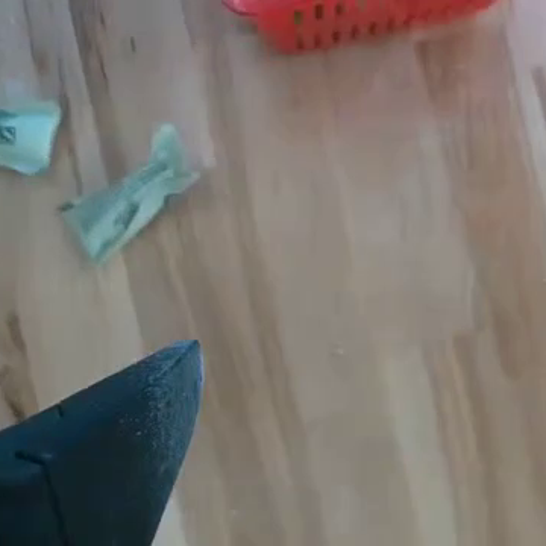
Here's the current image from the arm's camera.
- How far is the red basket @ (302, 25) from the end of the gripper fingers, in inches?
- About 4.8in from the red basket @ (302, 25).
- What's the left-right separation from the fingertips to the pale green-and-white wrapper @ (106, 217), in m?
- I'd say 0.101m to the left.
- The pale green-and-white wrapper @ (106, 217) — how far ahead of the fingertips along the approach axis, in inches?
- About 3.6in, forward only.
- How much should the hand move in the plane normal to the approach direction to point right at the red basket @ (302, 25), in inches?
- You'd move 0.9in to the left and 3.0in up.
